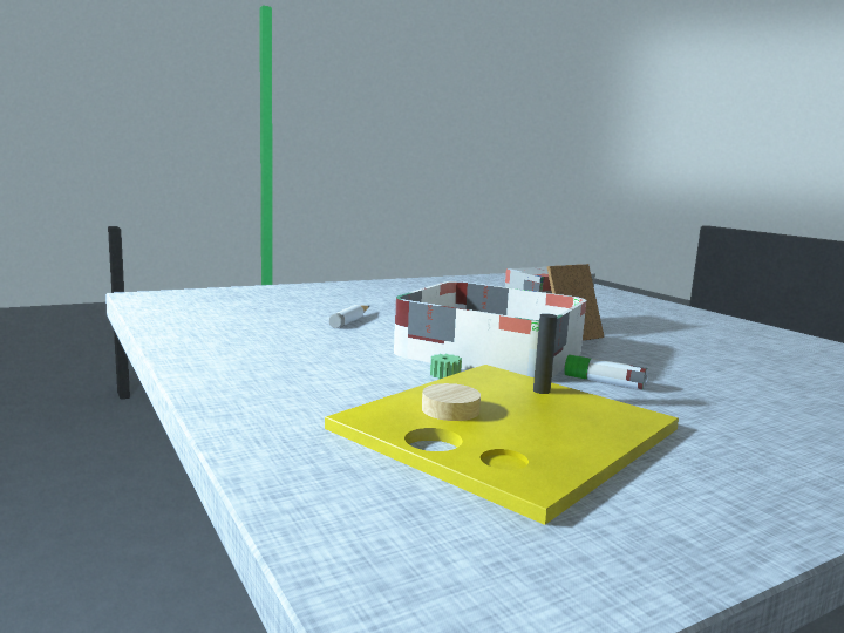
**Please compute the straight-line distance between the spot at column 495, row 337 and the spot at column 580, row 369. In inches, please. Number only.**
3

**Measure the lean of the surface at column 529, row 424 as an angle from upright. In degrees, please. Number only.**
90

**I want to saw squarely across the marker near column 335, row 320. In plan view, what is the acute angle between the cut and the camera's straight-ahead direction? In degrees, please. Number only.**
71

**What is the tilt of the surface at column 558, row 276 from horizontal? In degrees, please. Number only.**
66

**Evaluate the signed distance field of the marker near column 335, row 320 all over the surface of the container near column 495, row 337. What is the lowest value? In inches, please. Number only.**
3

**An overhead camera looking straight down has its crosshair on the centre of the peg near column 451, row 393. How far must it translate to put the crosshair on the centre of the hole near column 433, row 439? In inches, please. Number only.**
2

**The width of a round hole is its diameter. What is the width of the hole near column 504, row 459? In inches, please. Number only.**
1

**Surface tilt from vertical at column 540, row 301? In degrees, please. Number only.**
0

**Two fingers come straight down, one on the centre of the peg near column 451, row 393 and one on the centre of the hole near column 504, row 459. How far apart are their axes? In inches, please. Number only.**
3

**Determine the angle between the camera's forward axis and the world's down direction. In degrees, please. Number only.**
77

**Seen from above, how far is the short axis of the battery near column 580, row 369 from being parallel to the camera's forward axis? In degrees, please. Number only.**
27

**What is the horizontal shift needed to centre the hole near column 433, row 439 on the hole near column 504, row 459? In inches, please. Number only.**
2

